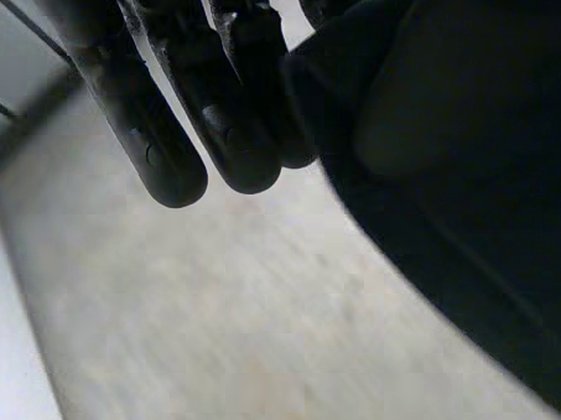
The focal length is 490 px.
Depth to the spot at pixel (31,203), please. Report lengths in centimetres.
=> Around 101.4 cm.
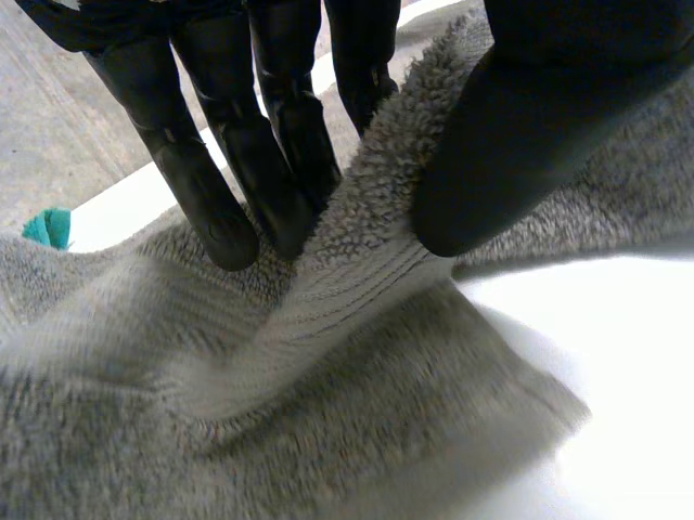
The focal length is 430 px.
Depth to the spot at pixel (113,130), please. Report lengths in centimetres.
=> Around 55.1 cm.
